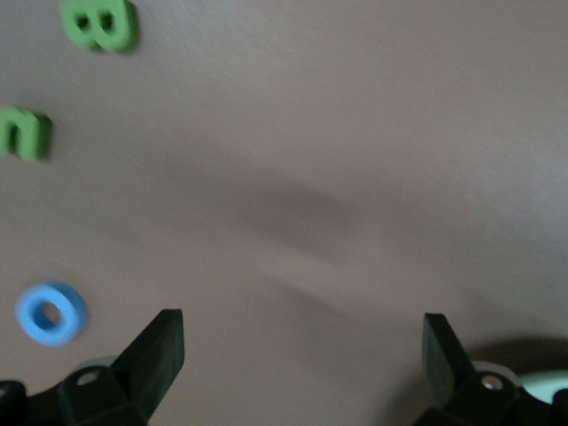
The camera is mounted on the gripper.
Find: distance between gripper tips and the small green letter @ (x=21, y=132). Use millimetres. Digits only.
175
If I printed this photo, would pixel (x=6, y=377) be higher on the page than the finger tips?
no
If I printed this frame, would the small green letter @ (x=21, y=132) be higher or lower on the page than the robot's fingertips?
higher
